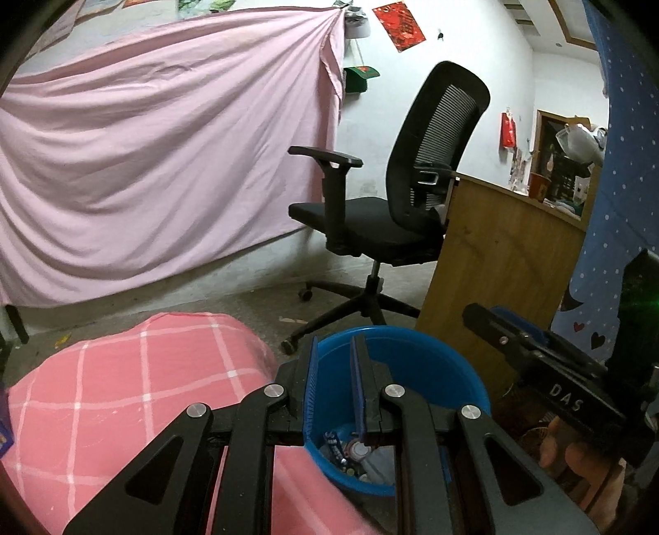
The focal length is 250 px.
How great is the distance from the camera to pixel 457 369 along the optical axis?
1.076 feet

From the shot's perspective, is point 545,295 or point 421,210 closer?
point 545,295

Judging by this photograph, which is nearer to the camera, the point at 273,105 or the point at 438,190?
the point at 438,190

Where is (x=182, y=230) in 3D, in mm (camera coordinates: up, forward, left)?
(187, 861, 583)

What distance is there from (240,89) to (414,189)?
2.488 feet

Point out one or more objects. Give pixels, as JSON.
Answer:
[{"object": "pink cloth", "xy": [124, 391]}]

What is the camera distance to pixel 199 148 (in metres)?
0.768

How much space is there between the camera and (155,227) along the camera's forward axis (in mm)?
789

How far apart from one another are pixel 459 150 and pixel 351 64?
27.06 inches

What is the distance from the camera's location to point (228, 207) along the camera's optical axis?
3.117 feet

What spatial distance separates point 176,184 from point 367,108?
3.126 feet

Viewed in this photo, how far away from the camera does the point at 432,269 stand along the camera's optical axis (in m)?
1.692

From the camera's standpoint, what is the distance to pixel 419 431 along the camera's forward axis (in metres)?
0.061

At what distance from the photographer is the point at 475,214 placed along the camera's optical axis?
0.534m

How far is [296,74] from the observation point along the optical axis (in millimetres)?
794

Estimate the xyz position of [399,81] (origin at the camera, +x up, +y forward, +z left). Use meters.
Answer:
(1.079, 1.045, -0.377)

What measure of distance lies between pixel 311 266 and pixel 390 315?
0.490 meters

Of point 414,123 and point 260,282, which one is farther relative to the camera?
point 260,282
